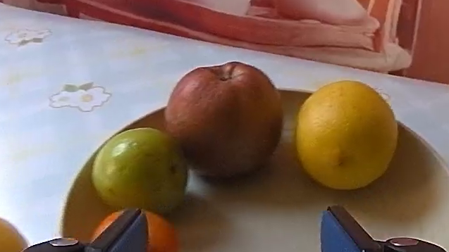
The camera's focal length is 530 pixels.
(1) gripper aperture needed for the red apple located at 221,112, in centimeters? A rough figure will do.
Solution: Roughly 6 centimeters
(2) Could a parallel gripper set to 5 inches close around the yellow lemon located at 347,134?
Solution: Yes
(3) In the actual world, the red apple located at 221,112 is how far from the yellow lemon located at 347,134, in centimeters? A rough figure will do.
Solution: Roughly 6 centimeters
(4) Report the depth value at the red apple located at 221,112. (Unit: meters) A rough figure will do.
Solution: Roughly 0.27 meters
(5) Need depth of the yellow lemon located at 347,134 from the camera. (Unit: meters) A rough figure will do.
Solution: Roughly 0.26 meters
